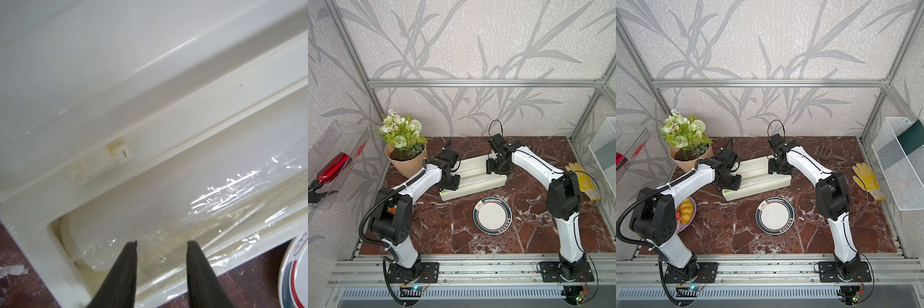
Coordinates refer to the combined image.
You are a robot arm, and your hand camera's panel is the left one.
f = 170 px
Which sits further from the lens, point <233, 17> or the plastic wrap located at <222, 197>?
The plastic wrap located at <222, 197>
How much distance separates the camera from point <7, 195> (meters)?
0.086 m
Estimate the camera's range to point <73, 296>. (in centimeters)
9.8 cm
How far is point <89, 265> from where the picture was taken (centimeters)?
10.2 cm
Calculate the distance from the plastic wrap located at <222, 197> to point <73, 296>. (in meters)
0.098 m
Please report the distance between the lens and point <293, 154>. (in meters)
0.087 m
